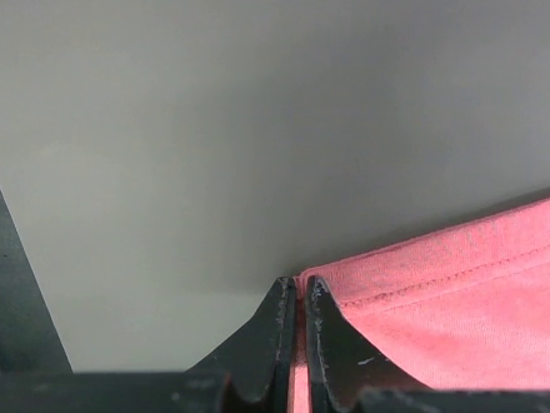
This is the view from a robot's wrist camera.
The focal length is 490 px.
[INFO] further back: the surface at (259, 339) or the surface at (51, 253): The surface at (51, 253).
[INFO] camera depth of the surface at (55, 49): 12.9 centimeters.
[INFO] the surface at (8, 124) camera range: 13.3 centimeters.
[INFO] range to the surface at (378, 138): 13.6 centimeters.
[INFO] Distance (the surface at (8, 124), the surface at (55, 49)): 2.4 centimeters.
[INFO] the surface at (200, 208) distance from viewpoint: 14.4 centimeters.
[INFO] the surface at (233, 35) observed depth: 12.7 centimeters.
